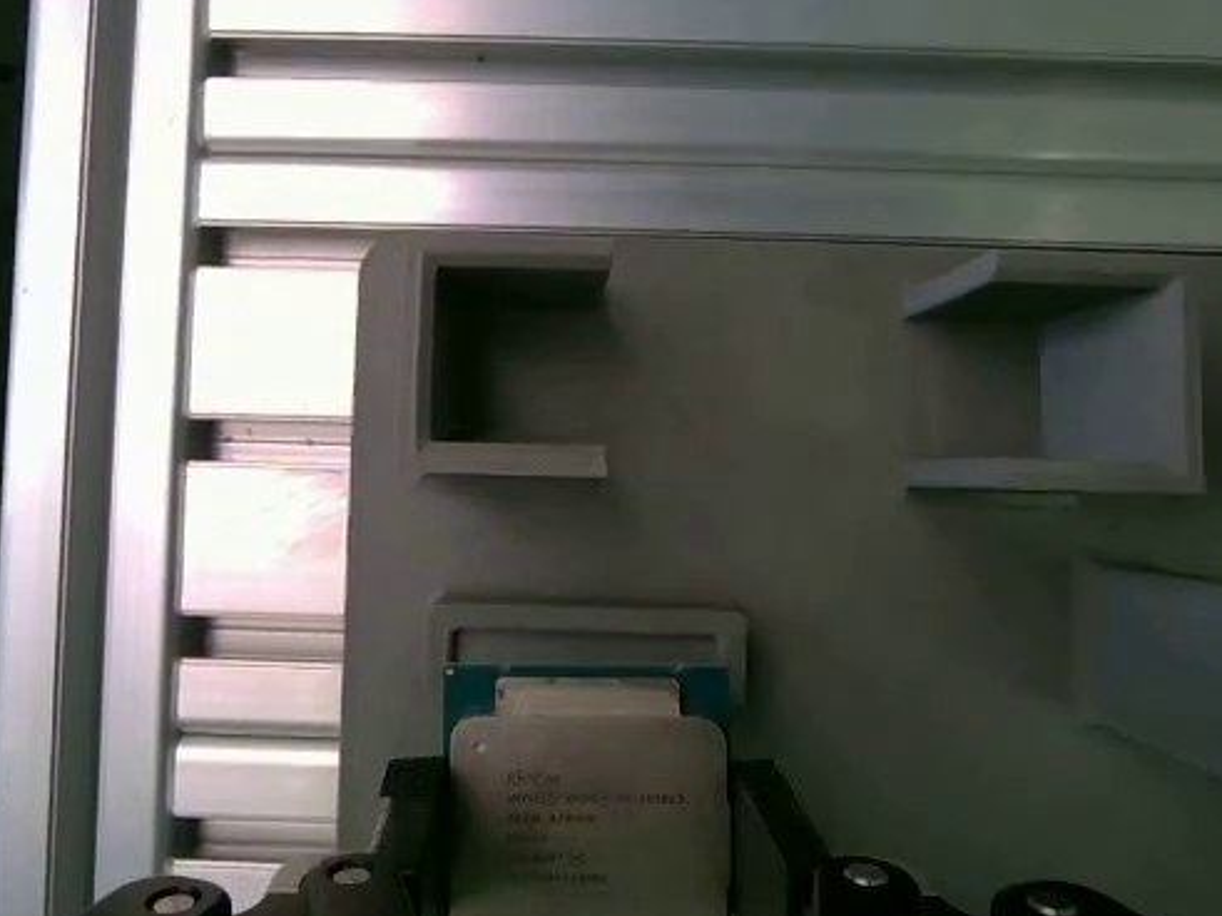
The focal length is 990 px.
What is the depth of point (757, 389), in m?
0.194
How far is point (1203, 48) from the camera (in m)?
0.203
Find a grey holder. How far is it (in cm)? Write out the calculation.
Pixel: (1054, 369)
Edge pixels: (914, 372), (1198, 372)
Size in the image = 1198 − 914 = 284 px
Real size ≈ 5.0 cm
Distance from the camera = focal length × real size / size in the image = 990 × 5.0 / 284 = 17.4 cm
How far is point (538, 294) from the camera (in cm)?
18.1
